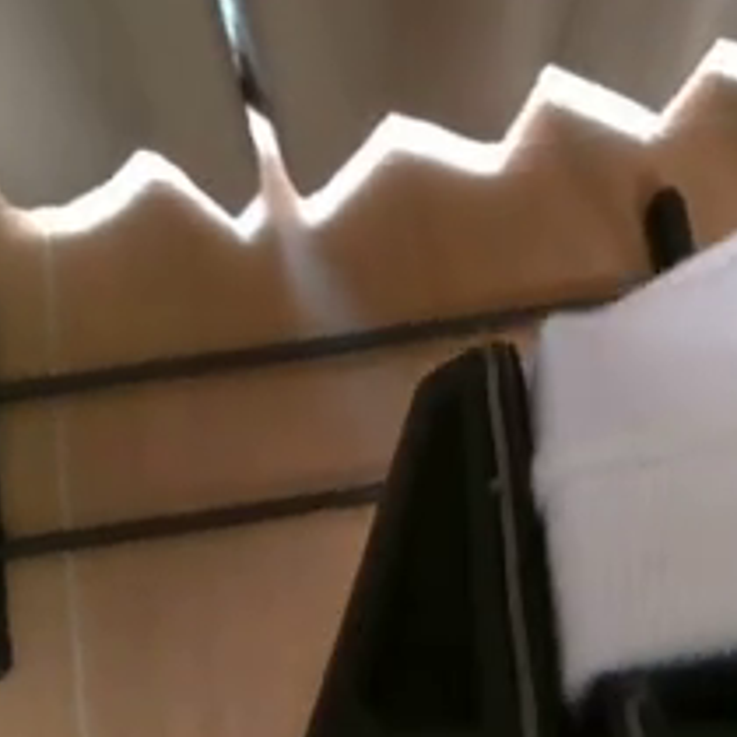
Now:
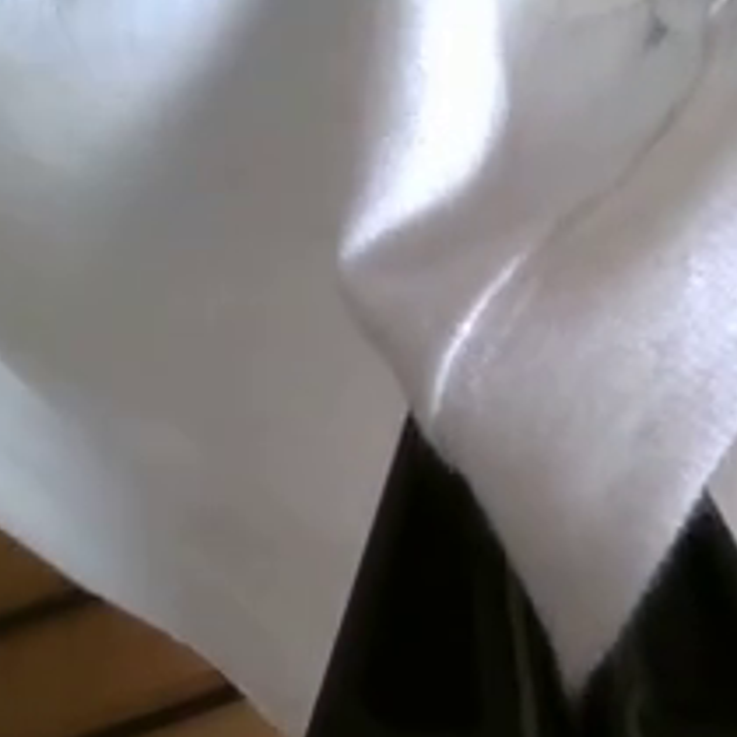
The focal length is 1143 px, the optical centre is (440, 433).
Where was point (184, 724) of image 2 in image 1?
[309, 517]
